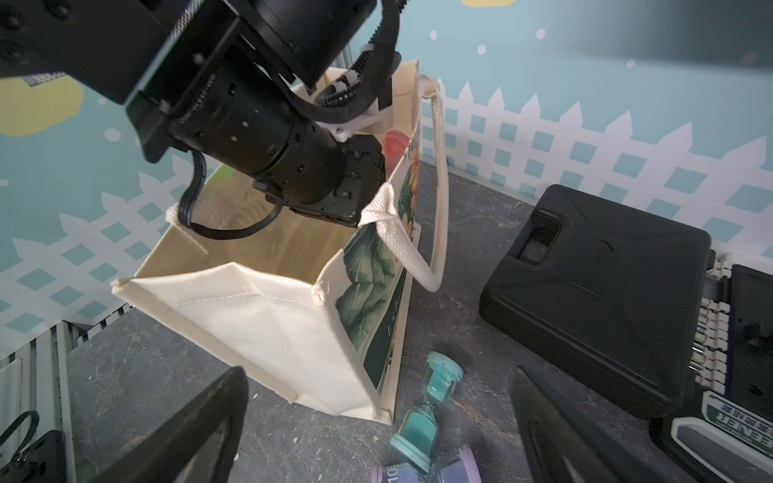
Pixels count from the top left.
Distance from the fingertips to the canvas bag @ (291, 299): 7.3 cm.
